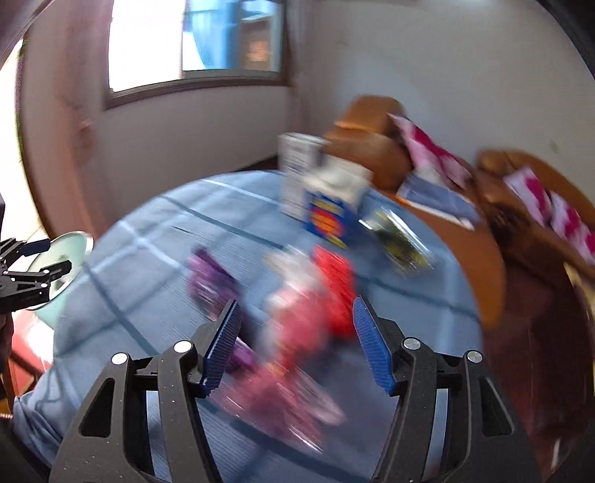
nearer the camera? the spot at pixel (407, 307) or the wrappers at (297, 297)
I'd say the wrappers at (297, 297).
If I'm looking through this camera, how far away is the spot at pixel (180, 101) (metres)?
About 1.161 m from the camera.
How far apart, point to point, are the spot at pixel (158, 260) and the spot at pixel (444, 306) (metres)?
0.378 m or so.
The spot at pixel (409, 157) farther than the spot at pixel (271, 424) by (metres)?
Looks like 0.999 m.
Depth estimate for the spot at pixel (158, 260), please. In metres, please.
That's 0.280 m.
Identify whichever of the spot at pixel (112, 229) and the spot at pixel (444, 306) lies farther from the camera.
The farther one is the spot at pixel (112, 229).
